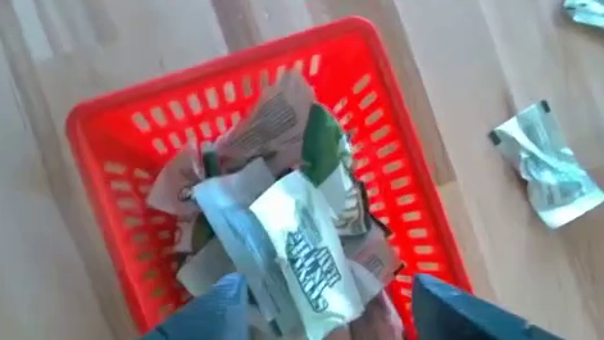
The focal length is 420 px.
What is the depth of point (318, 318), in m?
0.157
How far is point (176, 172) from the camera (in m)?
0.175
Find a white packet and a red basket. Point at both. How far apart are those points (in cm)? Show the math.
White packet: at (293, 211), depth ~ 15.0 cm
Red basket: at (130, 127), depth ~ 15.5 cm
Difference across the image ~ 6.8 cm
Depth difference = 15.5 - 15.0 = 0.5 cm
Distance = sqrt(difference across the image**2 + depth difference**2) = sqrt(6.8**2 + 0.5**2) = 6.8 cm
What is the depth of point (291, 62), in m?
0.154
